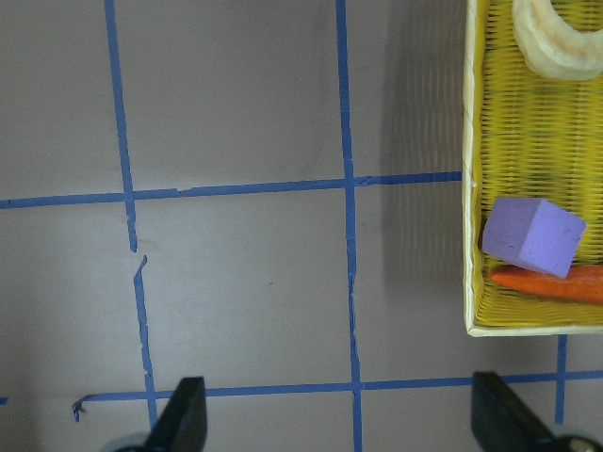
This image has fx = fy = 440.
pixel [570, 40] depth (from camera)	40.3 cm
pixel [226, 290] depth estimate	49.0 cm
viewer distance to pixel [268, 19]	44.9 cm
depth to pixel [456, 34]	44.7 cm
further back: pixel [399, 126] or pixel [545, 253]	pixel [399, 126]
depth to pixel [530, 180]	45.7 cm
